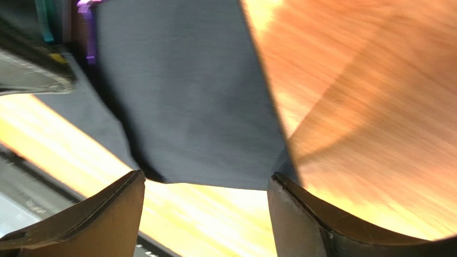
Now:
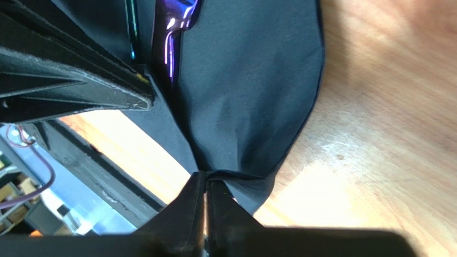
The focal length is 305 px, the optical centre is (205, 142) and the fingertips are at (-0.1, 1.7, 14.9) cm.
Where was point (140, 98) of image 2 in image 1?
[57, 79]
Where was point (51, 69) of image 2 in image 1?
out of view
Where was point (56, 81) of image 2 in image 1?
out of view
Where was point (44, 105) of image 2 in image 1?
out of view
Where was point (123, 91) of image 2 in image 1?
[36, 71]
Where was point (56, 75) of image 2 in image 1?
out of view
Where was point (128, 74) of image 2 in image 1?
[42, 53]
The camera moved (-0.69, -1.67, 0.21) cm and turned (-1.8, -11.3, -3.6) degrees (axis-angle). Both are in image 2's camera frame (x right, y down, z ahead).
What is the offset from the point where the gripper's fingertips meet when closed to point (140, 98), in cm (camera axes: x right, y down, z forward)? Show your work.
Same point in image 1: (57, 79)
Lens distortion: small
With the camera's turn undone = (57, 79) rotated by (1.8, 11.3, 3.6) degrees = (129, 67)
Parallax in y = 67 - 98 = -31 px
Pixels from centre = 67 - 142 = -75 px
Depth = (focal length * move down - pixels from centre * move ahead) / parallax = (305 * (-1.67) - (-75) * 0.21) / (-31) = (-509.35 - (-15.75)) / (-31) = -493.6 / (-31) = 15.9 cm
Right of the camera = (x - centre x) * depth / focal length = (140 - 205) * 15.9 / 305 = -3.4 cm
Down from the camera = (y - centre y) * depth / focal length = (98 - 142) * 15.9 / 305 = -2.3 cm
From the fingertips = (right, down, depth) - fingertips = (-3.4, -2.3, 15.9) - (-0.1, 1.7, 14.9) = (-3.3, -4.0, 1.0) cm
Is that point where the fingertips would close? no
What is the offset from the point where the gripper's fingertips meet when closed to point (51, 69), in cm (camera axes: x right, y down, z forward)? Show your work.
Same point in image 1: out of view, so can't triangulate
Depth ≈ 13.5 cm
Right of the camera = (x - centre x) * depth / focal length = (51 - 205) * 13.5 / 305 = -6.8 cm
Down from the camera = (y - centre y) * depth / focal length = (69 - 142) * 13.5 / 305 = -3.2 cm
From the fingertips = (right, down, depth) - fingertips = (-6.8, -3.2, 13.5) - (-0.1, 1.7, 14.9) = (-6.7, -4.9, -1.4) cm
Is that point where the fingertips would close? no
